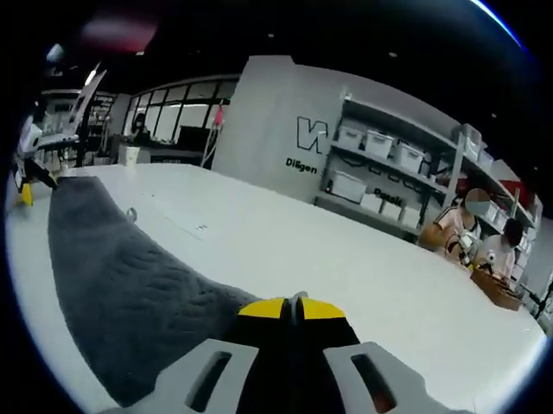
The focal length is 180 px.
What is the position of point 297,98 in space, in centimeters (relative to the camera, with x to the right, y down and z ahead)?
(15.7, -171.2, 229.7)

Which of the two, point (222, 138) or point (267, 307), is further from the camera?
point (222, 138)

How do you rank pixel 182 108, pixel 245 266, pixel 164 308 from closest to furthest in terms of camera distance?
pixel 164 308
pixel 245 266
pixel 182 108

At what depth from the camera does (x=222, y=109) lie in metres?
2.378

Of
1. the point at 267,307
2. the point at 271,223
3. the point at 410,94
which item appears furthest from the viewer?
the point at 410,94

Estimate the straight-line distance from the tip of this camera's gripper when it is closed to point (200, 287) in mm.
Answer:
115

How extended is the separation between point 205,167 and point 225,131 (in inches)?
25.86

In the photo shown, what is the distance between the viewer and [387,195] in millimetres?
2238

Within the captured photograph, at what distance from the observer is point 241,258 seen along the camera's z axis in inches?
10.57

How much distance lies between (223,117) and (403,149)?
2531 millimetres

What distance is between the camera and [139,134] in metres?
2.092

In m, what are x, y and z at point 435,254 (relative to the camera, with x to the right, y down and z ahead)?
(0.747, 0.200, 0.678)

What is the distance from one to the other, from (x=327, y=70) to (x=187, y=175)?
8.718 ft

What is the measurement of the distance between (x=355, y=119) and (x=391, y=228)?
1.552 m

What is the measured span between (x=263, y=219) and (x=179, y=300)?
333 millimetres

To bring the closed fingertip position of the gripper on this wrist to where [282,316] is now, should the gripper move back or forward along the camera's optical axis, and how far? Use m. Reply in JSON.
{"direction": "back", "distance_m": 0.046}

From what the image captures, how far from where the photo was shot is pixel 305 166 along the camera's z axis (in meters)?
2.490

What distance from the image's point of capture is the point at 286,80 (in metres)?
2.225

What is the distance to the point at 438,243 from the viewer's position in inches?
30.75

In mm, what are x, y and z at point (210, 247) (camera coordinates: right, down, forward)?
(-120, 50, 267)

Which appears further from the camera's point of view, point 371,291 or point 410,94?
point 410,94

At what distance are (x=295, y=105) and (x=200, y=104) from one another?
8.122ft

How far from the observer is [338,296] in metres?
0.241

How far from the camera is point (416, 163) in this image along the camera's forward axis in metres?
1.528

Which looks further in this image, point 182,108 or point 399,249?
point 182,108

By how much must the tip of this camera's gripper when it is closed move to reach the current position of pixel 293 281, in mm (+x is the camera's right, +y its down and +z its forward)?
(-2, 40, 123)

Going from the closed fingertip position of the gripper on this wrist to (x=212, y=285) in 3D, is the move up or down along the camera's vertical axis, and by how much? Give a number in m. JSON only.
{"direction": "down", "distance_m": 0.024}
